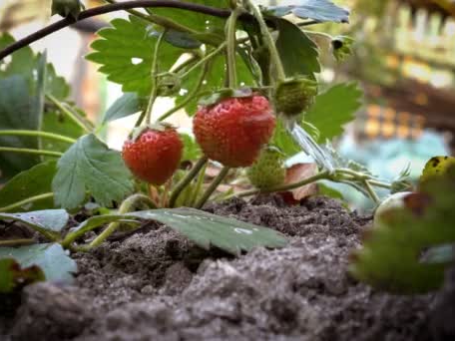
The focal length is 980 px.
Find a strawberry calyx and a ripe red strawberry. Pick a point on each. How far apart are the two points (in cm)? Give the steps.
Strawberry calyx: at (226, 95), depth: about 35.4 cm
Ripe red strawberry: at (234, 129), depth: about 35.0 cm
Gap in the image plane: about 1.3 cm
Depth gap = 35.4 - 35.0 = 0.4 cm
Straight-line distance = sqrt(gap in the image plane^2 + depth gap^2) = sqrt(1.3^2 + 0.4^2) = 1.4 cm
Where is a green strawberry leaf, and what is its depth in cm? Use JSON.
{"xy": [215, 229], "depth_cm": 34.5}
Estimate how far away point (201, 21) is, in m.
0.41
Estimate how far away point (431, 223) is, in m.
0.26
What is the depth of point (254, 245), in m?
0.34
